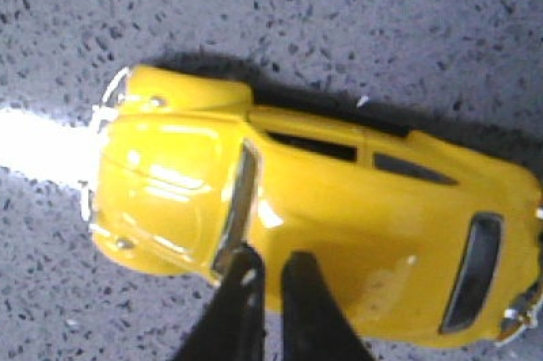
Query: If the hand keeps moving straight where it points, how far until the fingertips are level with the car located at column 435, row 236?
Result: 0.021 m
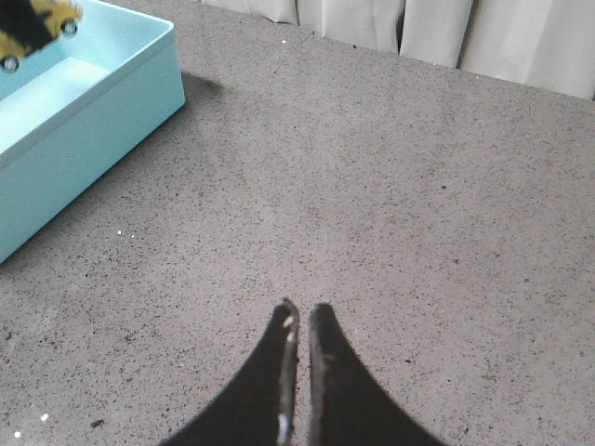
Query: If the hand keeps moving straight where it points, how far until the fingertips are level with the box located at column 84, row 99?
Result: 0.349 m
